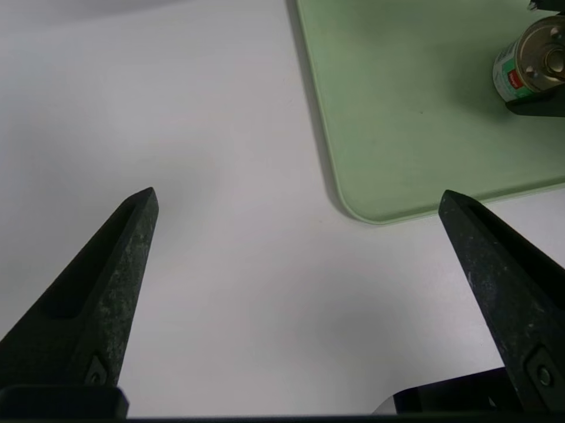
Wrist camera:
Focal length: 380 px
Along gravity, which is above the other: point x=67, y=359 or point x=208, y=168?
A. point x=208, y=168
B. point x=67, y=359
B

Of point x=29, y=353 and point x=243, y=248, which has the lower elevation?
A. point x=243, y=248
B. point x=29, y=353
A

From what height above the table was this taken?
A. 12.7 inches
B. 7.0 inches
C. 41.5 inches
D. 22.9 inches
A

